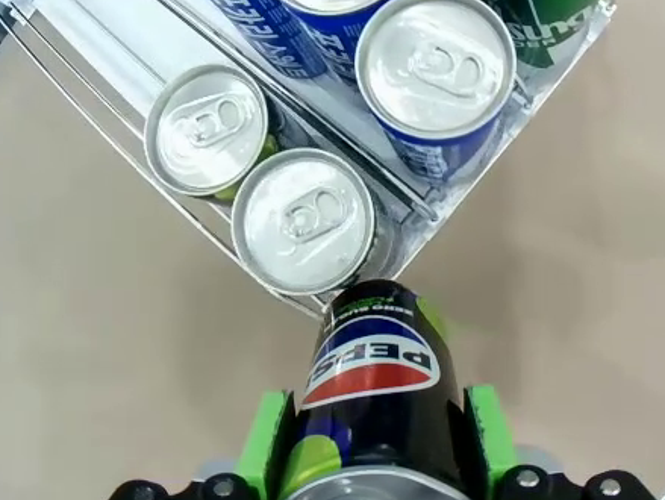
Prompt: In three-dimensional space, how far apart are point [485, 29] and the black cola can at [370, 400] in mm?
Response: 121 millimetres

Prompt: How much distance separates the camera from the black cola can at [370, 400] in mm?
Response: 125 millimetres

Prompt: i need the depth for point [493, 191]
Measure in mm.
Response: 299 millimetres

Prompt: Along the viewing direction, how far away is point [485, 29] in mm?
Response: 163 millimetres

